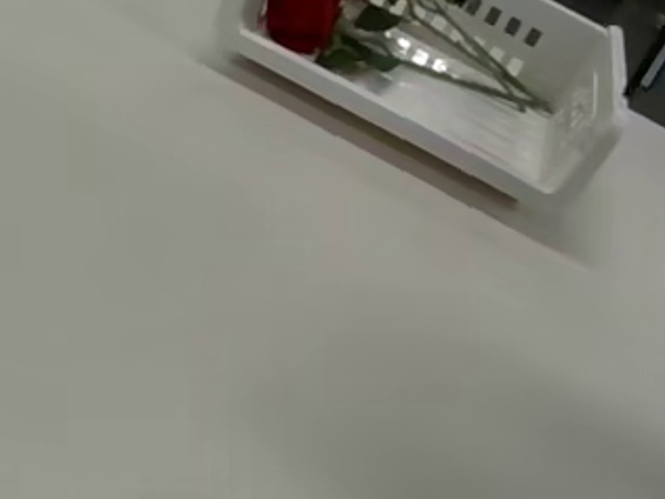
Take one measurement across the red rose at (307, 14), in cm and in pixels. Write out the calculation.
Physical span ≈ 6.6 cm
Opposite edges: (268, 3), (333, 21)
Span in the image = √((333 − 268)² + (21 − 3)²) = 67 px
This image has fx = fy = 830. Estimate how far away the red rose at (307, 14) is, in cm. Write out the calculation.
Depth = focal length × physical span / span in the image = 830 × 6.6 / 67 = 81.8 cm
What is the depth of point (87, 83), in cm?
66.5
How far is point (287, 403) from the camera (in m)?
0.49
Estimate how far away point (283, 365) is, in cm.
51.4
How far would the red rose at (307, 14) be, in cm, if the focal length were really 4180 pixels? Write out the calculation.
Depth = focal length × physical span / span in the image = 4180 × 6.6 / 67 = 411.8 cm
